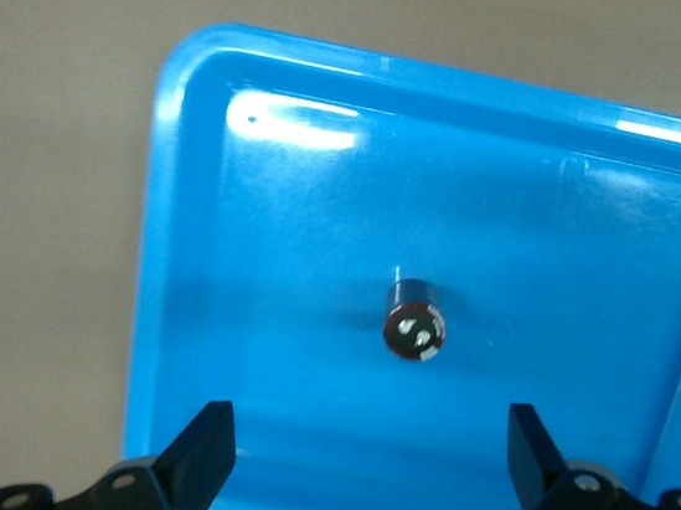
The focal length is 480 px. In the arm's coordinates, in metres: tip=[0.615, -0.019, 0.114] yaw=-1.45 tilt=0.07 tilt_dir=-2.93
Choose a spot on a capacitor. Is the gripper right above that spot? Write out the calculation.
Capacitor: at (414, 328)
Spot straight below the gripper: (381, 326)
Gap right in the picture ~ 0.018 m
Gap up in the picture ~ 0.014 m
Picture right, in the arm's axes = (cos(yaw), sin(yaw)) = (cos(-1.45), sin(-1.45)) = (0.121, -0.993)
Picture up, in the arm's axes = (-sin(yaw), cos(yaw)) = (0.993, 0.121)
Move = gap right * picture right + gap up * picture up = 0.018 * (0.121, -0.993) + 0.014 * (0.993, 0.121) = (0.016, -0.016) m
Target = tip + move = (0.615, -0.019) + (0.016, -0.016) = (0.631, -0.035) m
Distance to move = sqrt(0.016**2 + (-0.016)**2) = 0.023 m
Lined up (within 0.02 m)? 0.023 >= 0.02, so no
